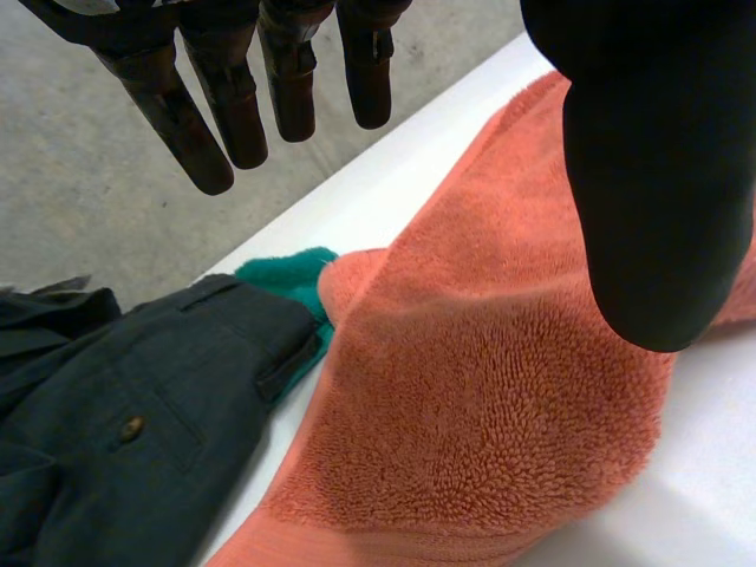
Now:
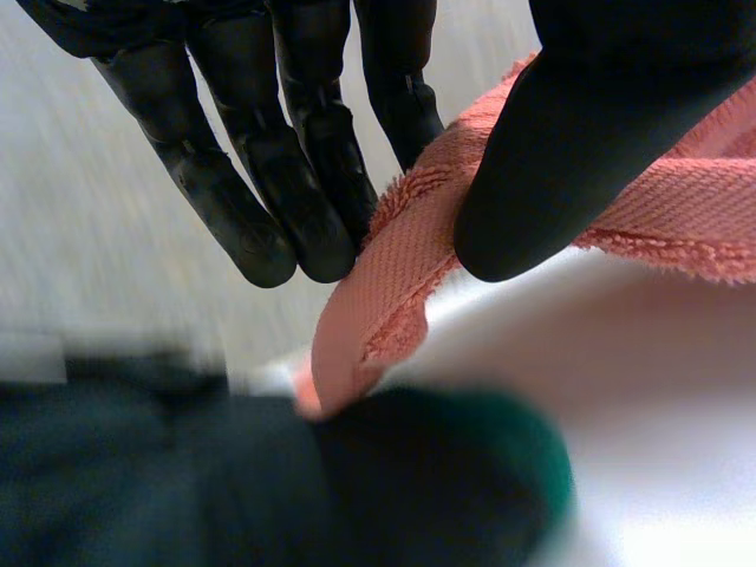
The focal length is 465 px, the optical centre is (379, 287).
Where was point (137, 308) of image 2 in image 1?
[38, 264]
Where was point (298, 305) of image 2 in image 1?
[185, 225]
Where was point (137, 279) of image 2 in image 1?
[27, 238]
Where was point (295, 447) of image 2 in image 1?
[157, 326]
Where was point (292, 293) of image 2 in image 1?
[176, 216]
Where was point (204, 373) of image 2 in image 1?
[90, 297]
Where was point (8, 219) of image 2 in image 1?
out of view
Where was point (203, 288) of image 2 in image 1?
[92, 231]
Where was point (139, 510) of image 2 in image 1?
[44, 390]
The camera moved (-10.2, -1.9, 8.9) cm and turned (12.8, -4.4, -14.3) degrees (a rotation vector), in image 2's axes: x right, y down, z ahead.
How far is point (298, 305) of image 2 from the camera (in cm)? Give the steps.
Same point in image 1: (185, 225)
Lens distortion: small
With the camera's turn undone = (185, 225) rotated by (-12.8, 4.4, 14.3) degrees = (236, 289)
Shift in x = 236 - 298 = -62 px
Pixels from centre = 236 - 379 = -143 px
Depth = (focal length * move right - pixels from centre * move ahead) / shift = (465 * (-10.2) - (-143) * 8.9) / (-62) = (-4743 - (-1272.7)) / (-62) = -3470.3 / (-62) = 56.0 cm
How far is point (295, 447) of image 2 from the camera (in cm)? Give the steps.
Same point in image 1: (157, 326)
Lens distortion: small
With the camera's turn undone = (157, 326) rotated by (-12.8, 4.4, 14.3) degrees = (178, 377)
Shift in x = 178 - 295 = -117 px
Pixels from centre = 178 - 379 = -201 px
Depth = (focal length * move right - pixels from centre * move ahead) / shift = (465 * (-10.2) - (-201) * 8.9) / (-117) = (-4743 - (-1788.9)) / (-117) = -2954.1 / (-117) = 25.2 cm
